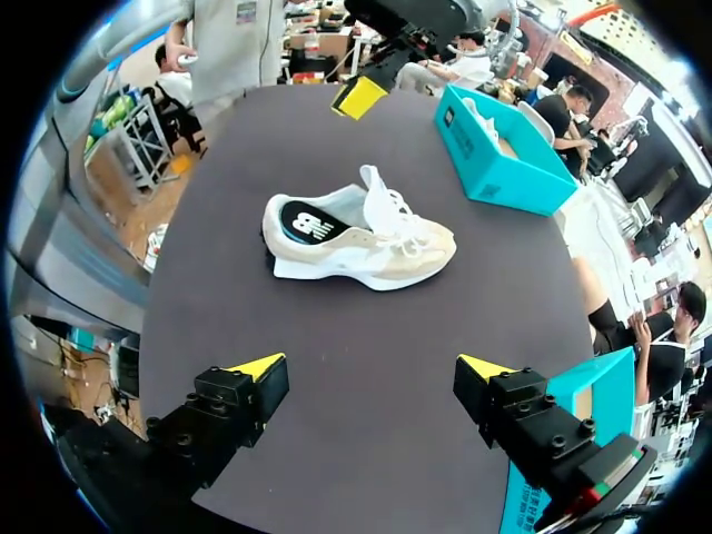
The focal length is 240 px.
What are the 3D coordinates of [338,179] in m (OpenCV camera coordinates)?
(-0.067, -0.188, 0.438)

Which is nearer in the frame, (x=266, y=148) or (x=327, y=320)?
(x=327, y=320)

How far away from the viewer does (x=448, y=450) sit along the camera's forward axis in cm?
26.6

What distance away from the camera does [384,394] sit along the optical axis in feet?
0.965

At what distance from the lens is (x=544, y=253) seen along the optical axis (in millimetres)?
456

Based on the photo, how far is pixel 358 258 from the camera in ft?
0.967

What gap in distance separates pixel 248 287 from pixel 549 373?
22.41 inches

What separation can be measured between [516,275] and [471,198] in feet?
0.639

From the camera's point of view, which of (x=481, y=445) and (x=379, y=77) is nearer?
(x=379, y=77)

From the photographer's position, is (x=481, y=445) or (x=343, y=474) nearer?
(x=343, y=474)

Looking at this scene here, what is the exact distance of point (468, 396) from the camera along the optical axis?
0.086 m

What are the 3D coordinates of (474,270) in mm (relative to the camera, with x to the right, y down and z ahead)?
(186, -5, 399)

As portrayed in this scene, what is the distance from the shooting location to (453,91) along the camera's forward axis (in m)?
0.469

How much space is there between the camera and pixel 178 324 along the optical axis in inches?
10.89

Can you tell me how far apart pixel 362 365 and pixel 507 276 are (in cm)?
32.2

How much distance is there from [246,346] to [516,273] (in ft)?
1.649

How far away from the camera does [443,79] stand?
1.530m

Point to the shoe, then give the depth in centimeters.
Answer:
[367, 251], 28.8 centimeters
